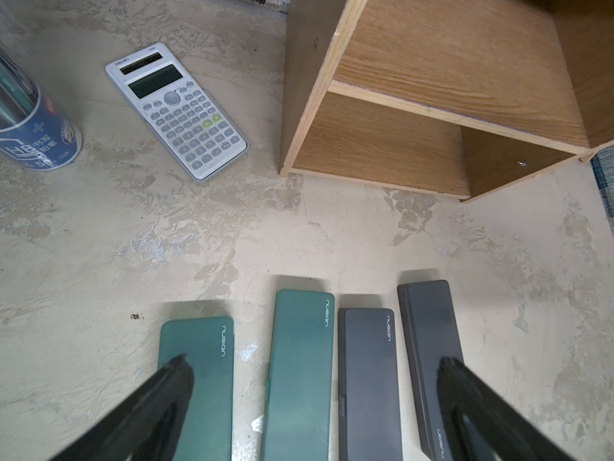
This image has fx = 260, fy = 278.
What is the distance between the camera and point (335, 24)? (Unit: mm) Digits only. 156
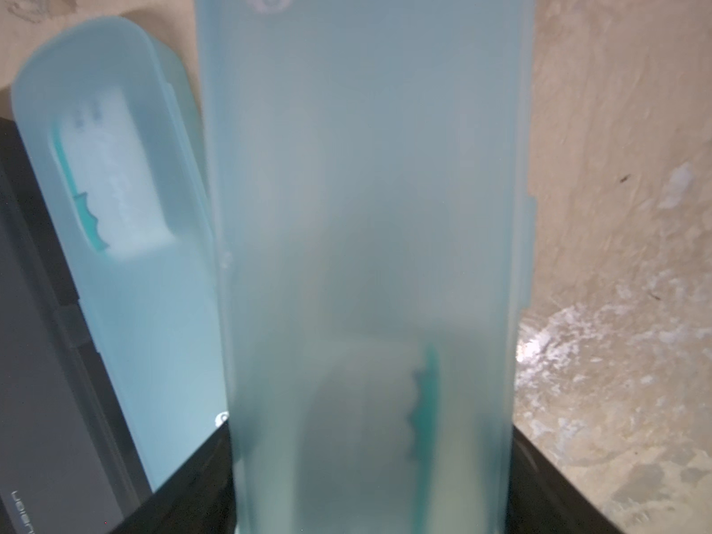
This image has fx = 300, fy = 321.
What is the distance between the camera and point (677, 326)? (Unit: mm) Digits only. 110
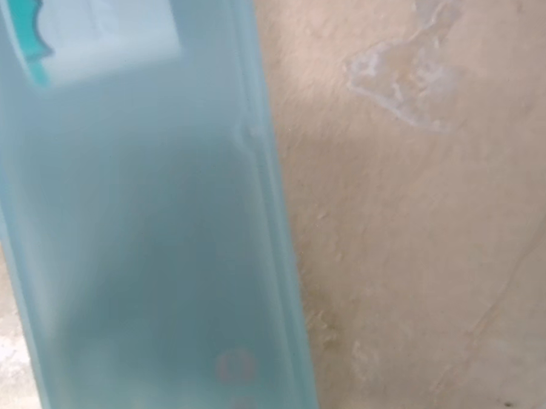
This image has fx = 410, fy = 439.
What is the distance between the camera and point (82, 86)? (Unit: mm) Digits only. 95
